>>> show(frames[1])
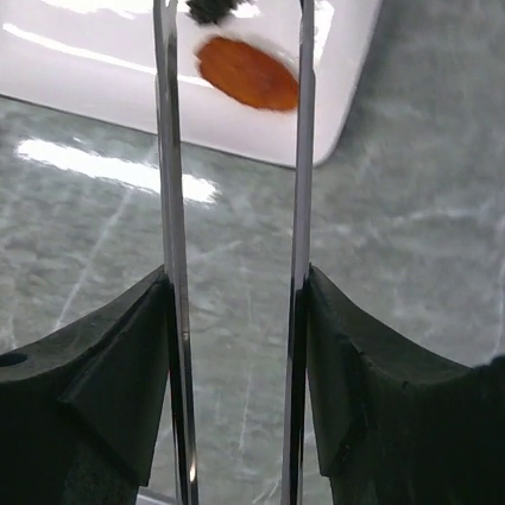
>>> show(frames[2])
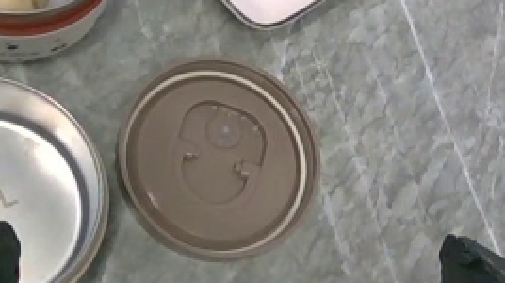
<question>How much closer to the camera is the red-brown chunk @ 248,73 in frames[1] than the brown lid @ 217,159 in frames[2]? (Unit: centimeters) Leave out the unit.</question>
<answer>15.7</answer>
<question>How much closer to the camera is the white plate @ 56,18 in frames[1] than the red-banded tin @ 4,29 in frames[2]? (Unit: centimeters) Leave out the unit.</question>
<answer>7.5</answer>
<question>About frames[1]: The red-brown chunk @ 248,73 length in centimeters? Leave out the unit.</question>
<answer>6.6</answer>
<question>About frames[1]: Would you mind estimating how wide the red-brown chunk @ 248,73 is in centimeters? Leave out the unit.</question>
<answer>3.2</answer>
